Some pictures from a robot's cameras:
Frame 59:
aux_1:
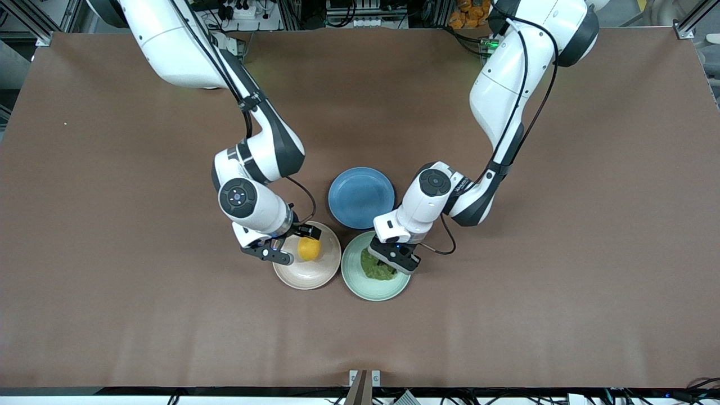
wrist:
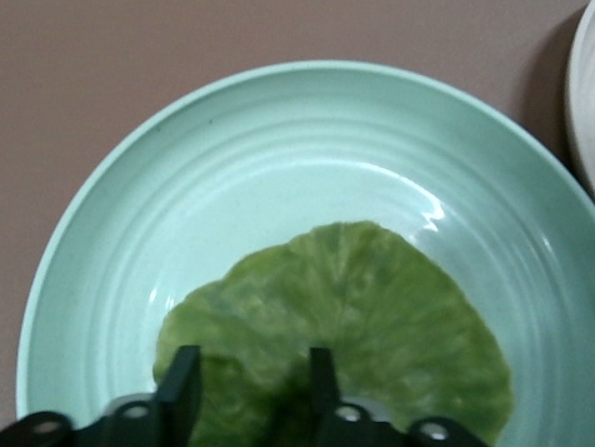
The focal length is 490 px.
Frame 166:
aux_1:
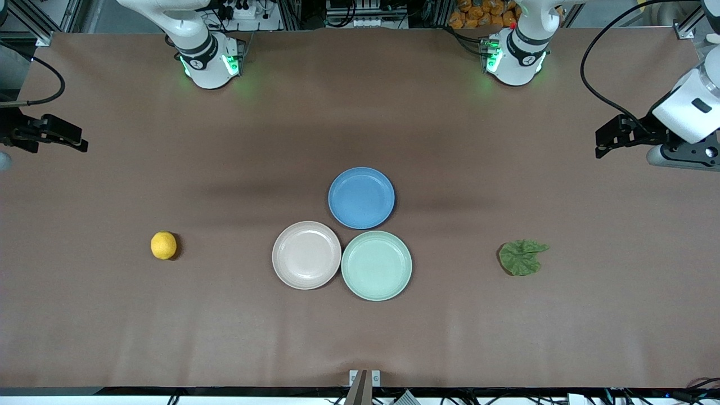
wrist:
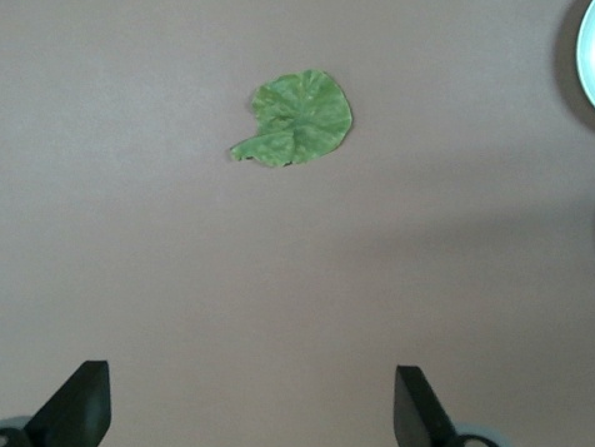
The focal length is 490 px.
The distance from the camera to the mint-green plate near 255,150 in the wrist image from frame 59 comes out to 18.5 centimetres.
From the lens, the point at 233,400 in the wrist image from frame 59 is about 15.7 centimetres away.
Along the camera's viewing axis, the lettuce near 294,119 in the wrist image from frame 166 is 56.5 centimetres out.
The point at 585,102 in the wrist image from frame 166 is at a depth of 56.7 centimetres.
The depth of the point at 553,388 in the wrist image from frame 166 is 62.2 centimetres.
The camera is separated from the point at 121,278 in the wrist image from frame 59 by 17.0 centimetres.
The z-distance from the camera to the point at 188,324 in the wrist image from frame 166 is 61.0 centimetres.
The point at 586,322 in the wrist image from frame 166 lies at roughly 60.9 centimetres from the camera.
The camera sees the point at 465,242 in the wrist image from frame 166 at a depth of 59.3 centimetres.
